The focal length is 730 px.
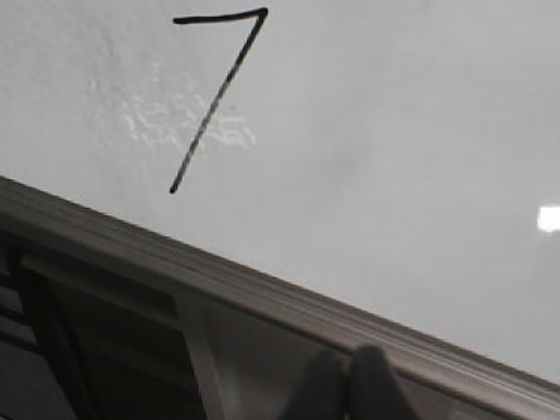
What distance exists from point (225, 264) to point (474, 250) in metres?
0.12

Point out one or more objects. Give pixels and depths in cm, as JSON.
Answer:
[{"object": "whiteboard", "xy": [493, 38], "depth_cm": 28.5}]

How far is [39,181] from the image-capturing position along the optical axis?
391 mm

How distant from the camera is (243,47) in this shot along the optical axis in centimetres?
33.7

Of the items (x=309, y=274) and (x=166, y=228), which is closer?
(x=309, y=274)

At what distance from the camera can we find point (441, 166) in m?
0.30

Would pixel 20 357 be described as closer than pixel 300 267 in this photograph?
No

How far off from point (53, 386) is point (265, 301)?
37.5 cm

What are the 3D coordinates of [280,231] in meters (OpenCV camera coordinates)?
(0.000, 0.009, 0.332)

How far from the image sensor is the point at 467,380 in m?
0.29

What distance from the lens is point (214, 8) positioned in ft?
1.13

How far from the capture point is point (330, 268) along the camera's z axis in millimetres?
321

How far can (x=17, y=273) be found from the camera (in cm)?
54.6

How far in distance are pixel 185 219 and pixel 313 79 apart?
9.1cm

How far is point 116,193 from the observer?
37.1 cm

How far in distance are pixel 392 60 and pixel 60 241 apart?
0.641ft

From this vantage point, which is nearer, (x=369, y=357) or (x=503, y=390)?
(x=369, y=357)

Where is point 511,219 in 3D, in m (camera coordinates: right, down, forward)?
(0.091, 0.004, 0.285)
